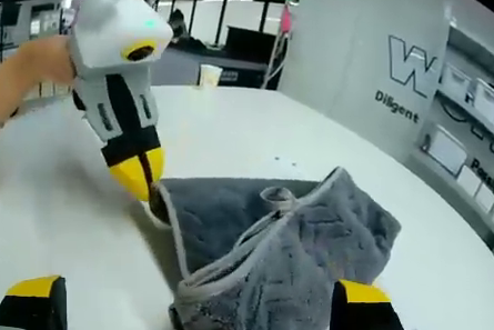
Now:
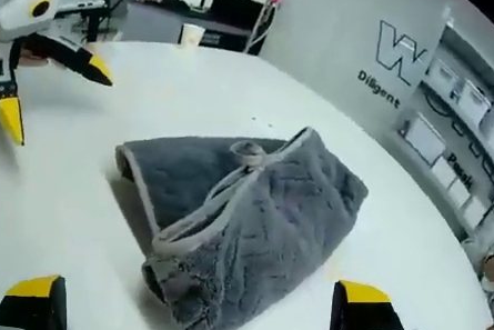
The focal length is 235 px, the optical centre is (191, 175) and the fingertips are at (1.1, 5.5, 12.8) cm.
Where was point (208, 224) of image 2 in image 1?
[233, 270]
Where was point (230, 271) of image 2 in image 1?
[254, 315]
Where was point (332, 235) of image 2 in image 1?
[363, 276]
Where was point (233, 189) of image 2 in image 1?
[262, 235]
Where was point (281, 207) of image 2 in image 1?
[310, 251]
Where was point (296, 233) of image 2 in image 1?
[325, 277]
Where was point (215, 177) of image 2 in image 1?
[245, 223]
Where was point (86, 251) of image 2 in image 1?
[115, 296]
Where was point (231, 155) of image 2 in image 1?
[261, 201]
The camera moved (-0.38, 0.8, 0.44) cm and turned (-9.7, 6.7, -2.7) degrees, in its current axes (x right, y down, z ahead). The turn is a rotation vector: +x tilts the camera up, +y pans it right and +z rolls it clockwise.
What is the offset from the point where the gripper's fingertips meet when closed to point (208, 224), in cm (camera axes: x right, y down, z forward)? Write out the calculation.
Same point in image 1: (233, 270)
Lens distortion: too large to triangulate
Depth ≈ 13.3 cm
Right of the camera = (x − centre x) × depth ÷ focal length = (208 − 191) × 13.3 ÷ 235 = 1.0 cm
Down from the camera = (y − centre y) × depth ÷ focal length = (224 − 175) × 13.3 ÷ 235 = 2.8 cm
From the fingertips = (right, down, depth) − fingertips = (1.0, 2.8, 13.3) − (1.1, 5.5, 12.8) = (-0.1, -2.7, 0.5) cm
Would closing now pinch that exact spot? no
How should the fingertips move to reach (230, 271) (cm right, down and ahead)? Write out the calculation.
Same point in image 1: (254, 315)
Lens distortion: too large to triangulate
Depth ≈ 13.8 cm
Right of the camera ≈ 2.4 cm
Down from the camera ≈ 6.1 cm
From the fingertips = (right, down, depth) − fingertips = (2.4, 6.1, 13.8) − (1.1, 5.5, 12.8) = (1.3, 0.6, 1.0) cm
Would closing now pinch that exact spot? maybe
